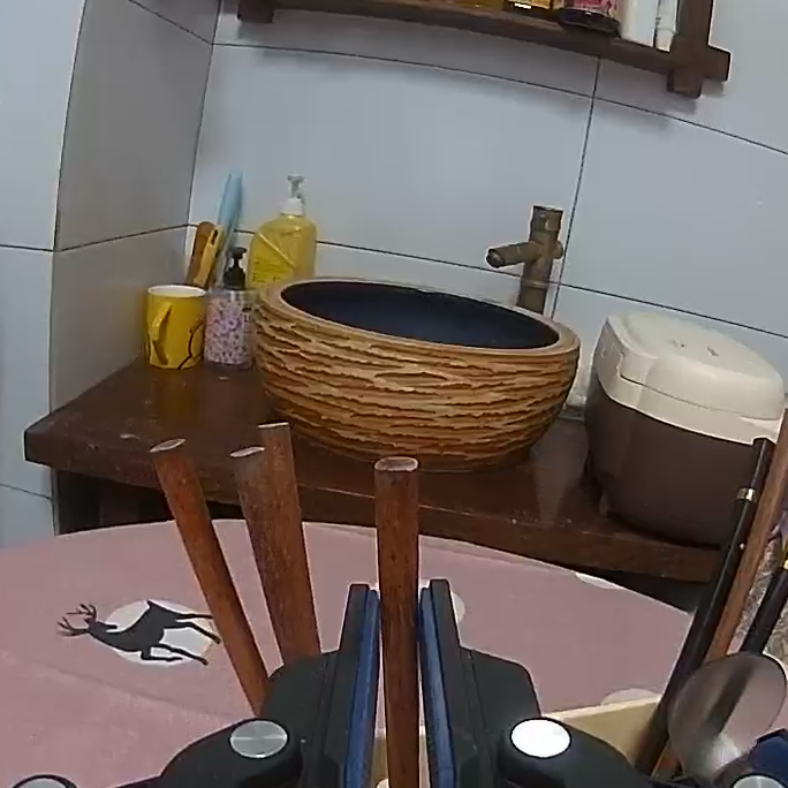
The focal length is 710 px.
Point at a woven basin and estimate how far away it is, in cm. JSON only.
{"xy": [374, 370], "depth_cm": 67.5}
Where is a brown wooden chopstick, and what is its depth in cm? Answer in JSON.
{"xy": [176, 468], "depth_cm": 14.6}
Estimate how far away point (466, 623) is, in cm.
49.9
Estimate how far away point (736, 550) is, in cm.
21.3
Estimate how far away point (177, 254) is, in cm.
104.9
